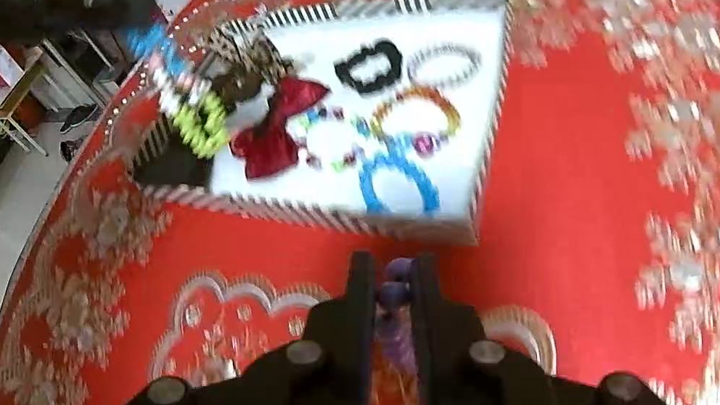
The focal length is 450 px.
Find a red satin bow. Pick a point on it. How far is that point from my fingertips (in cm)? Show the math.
Where the fingertips would meet: at (388, 273), depth ≈ 12.9 cm
Red satin bow: at (266, 147), depth ≈ 36.5 cm
Ahead = object depth - fingertip depth = 36.5 - 12.9 = 23.6 cm
Right of the fingertips ≈ -10.1 cm
Down from the fingertips ≈ -3.9 cm
Distance = √(ahead² + right² + down²) = √(23.6² + (-10.1)² + (-3.9)²) = 26.0 cm
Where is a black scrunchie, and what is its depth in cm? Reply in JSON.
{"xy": [387, 48], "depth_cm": 40.0}
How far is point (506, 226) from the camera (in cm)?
27.2
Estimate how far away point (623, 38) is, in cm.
33.8
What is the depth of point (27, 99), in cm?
251.6
